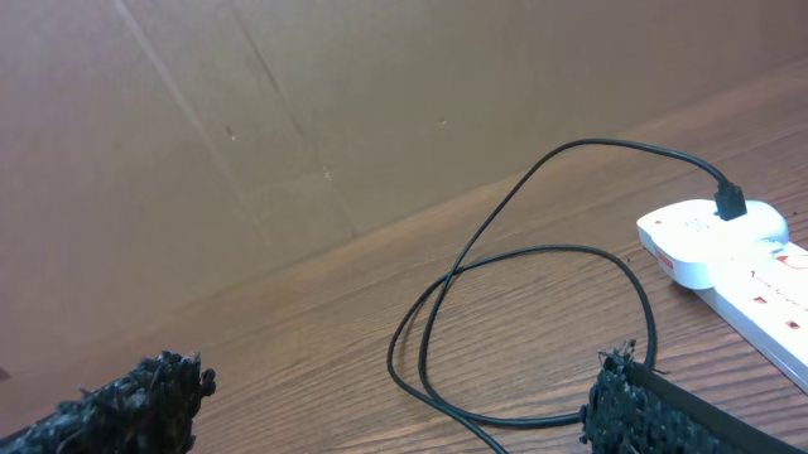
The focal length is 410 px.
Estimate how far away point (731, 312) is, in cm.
26.0
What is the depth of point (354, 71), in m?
0.563
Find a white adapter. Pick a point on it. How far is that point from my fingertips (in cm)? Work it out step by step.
Where the fingertips would meet: pixel (399, 375), depth ≈ 9.5 cm
White adapter: pixel (734, 259), depth ≈ 25.8 cm
Forward = object depth - fingertip depth = 25.8 - 9.5 = 16.3 cm
Right of the fingertips ≈ 21.3 cm
Down from the fingertips ≈ -1.3 cm
Total distance = √(forward² + right² + down²) = √(16.3² + 21.3² + (-1.3)²) = 26.9 cm
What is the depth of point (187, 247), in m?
0.698
